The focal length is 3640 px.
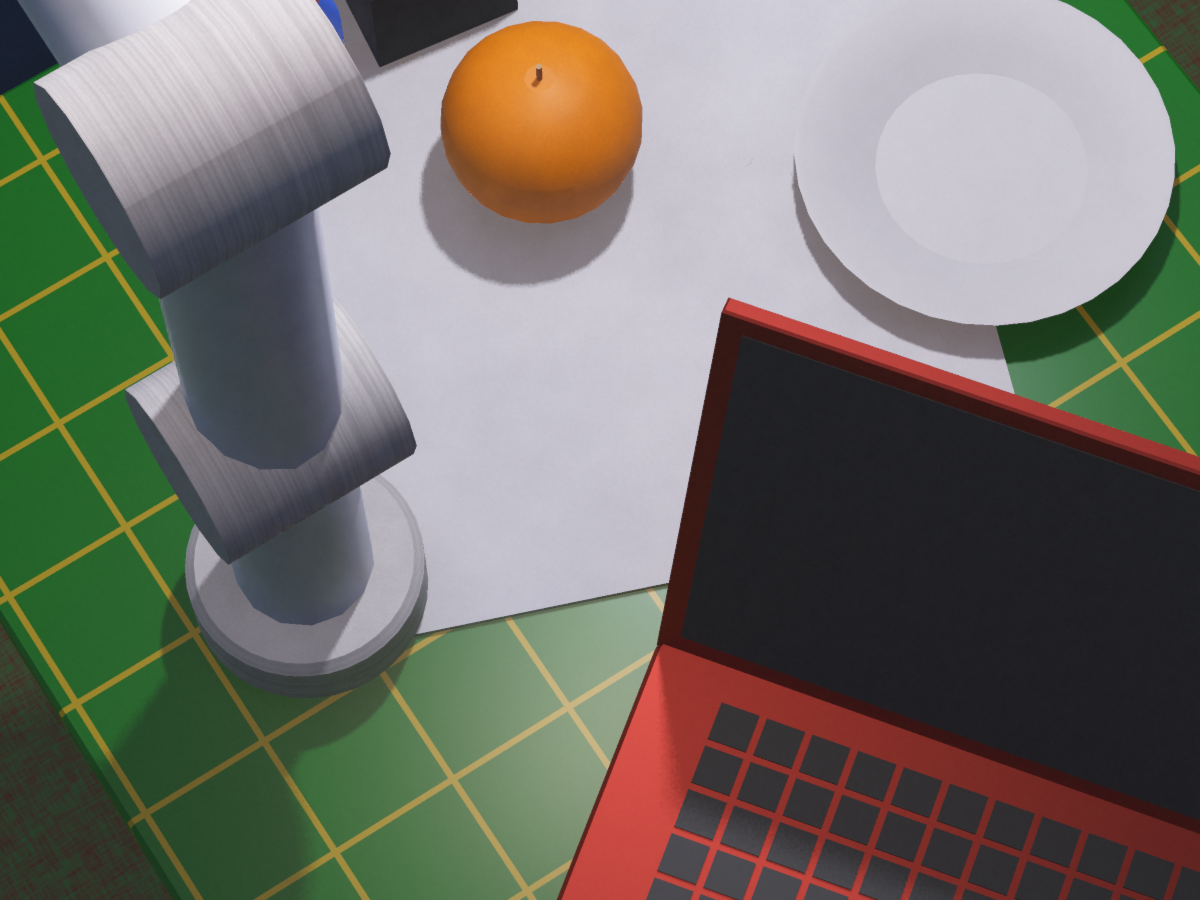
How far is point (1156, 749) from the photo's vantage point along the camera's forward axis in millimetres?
1388

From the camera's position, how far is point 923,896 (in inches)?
55.43

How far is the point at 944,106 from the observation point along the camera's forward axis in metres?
1.54

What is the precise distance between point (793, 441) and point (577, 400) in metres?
0.19

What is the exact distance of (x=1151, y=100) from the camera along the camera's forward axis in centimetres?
152.7

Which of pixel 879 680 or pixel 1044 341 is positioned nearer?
pixel 879 680

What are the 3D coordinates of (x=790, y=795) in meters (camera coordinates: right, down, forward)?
(0.074, 0.135, 1.424)

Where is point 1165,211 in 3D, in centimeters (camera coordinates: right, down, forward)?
(23.4, -9.9, 150.7)

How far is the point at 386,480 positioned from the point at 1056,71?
0.34 m

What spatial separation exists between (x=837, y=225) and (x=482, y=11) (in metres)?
0.18

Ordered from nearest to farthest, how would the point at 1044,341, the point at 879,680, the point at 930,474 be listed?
the point at 930,474 < the point at 879,680 < the point at 1044,341

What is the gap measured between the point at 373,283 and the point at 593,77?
13.1 cm

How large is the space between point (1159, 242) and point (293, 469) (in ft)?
1.42

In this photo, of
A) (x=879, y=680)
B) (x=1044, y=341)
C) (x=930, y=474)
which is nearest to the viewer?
(x=930, y=474)

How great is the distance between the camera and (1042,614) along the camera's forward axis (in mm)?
1353

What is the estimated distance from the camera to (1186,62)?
2.62 metres

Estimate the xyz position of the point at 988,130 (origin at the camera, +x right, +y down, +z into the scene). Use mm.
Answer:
(164, -135, 1539)

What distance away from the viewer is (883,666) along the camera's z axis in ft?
4.62

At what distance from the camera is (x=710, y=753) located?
1430 mm

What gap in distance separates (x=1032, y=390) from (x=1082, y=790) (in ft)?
0.58

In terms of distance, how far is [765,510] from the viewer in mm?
1365

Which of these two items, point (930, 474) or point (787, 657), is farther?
point (787, 657)
